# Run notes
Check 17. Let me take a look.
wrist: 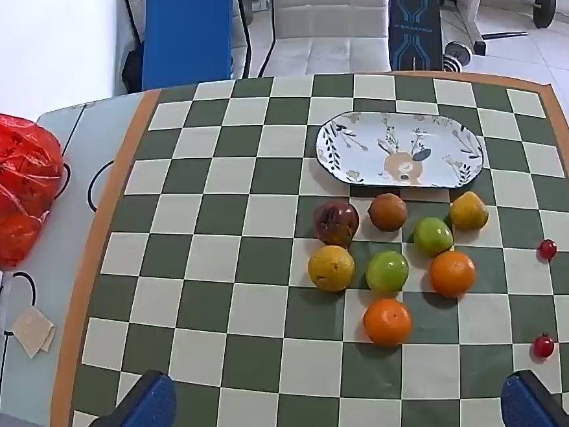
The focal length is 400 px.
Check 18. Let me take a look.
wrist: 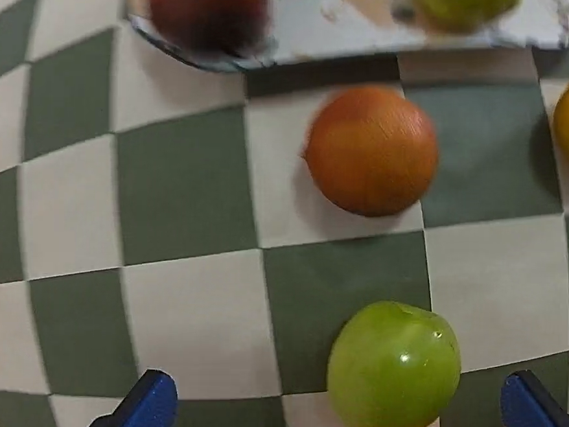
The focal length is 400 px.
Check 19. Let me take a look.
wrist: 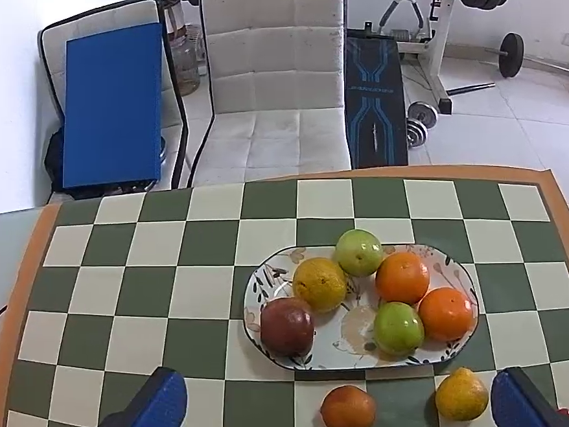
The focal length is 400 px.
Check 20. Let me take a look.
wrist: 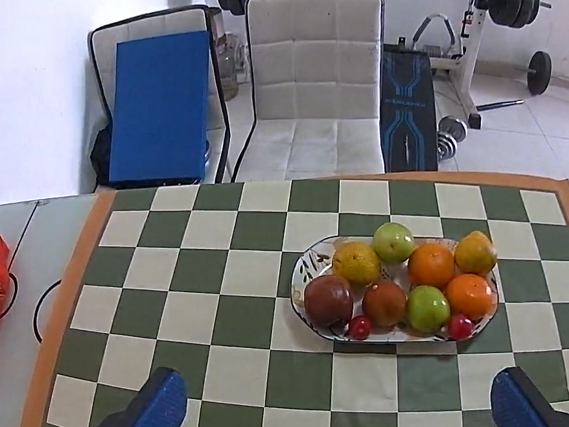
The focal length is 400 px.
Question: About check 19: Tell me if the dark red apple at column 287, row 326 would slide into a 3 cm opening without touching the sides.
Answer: no

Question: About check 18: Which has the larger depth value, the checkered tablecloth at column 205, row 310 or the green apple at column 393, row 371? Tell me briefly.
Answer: Probably the checkered tablecloth.

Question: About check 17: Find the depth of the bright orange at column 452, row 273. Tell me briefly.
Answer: 51.9 cm or so.

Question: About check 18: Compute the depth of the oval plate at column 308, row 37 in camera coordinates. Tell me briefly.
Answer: 17.6 cm from the camera.

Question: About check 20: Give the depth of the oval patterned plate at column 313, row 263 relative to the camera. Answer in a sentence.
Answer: The oval patterned plate at column 313, row 263 sits about 54.7 cm away.

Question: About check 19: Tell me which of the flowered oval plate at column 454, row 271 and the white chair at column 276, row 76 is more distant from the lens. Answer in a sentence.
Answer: The white chair is further.

